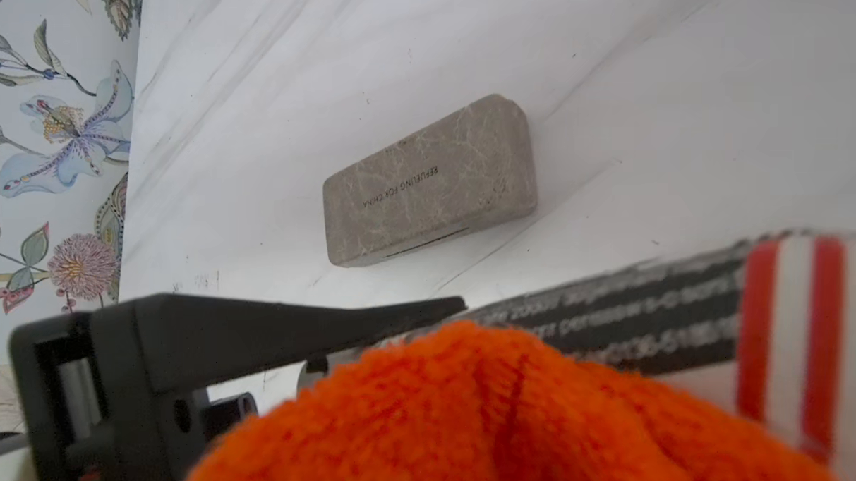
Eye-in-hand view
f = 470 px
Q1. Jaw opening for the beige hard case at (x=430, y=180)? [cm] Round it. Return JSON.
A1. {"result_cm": 7}

